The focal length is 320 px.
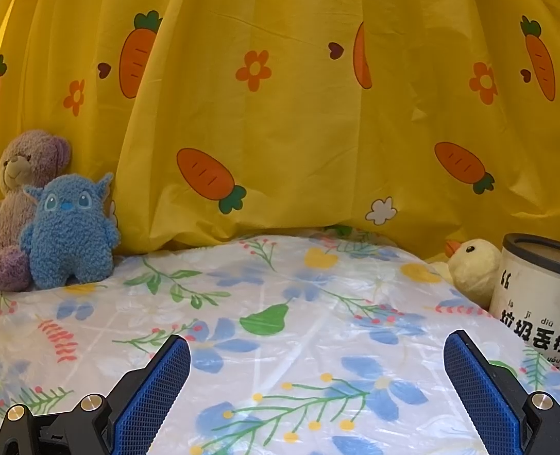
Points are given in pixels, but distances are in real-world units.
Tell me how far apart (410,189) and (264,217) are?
0.313 meters

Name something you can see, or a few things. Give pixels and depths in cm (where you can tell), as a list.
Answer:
- yellow carrot curtain [321, 77]: 49.3 cm
- floral-covered table [301, 386]: 28.2 cm
- blue plush [68, 231]: 44.9 cm
- purple bear [12, 211]
- yellow duck plush [472, 268]: 51.1 cm
- white round trash bin [552, 304]: 28.1 cm

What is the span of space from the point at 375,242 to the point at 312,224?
14.6 cm

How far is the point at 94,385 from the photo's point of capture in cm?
25.7

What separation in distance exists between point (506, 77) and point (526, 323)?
0.502 meters

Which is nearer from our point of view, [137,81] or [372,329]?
[372,329]

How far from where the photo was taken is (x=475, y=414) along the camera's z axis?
0.225 ft

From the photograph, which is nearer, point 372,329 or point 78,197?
point 372,329

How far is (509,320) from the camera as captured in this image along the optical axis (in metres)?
0.344

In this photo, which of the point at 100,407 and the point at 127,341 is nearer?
the point at 100,407

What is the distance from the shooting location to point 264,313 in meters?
0.420

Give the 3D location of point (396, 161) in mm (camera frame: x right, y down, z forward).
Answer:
(236, -139, 602)

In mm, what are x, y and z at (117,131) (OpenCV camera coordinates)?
(-321, -191, 538)

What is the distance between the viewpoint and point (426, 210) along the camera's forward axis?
2.114ft

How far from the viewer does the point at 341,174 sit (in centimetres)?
56.1

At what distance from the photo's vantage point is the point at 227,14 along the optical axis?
52.0 cm

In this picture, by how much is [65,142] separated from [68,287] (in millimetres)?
353

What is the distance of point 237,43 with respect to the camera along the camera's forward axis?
0.540m
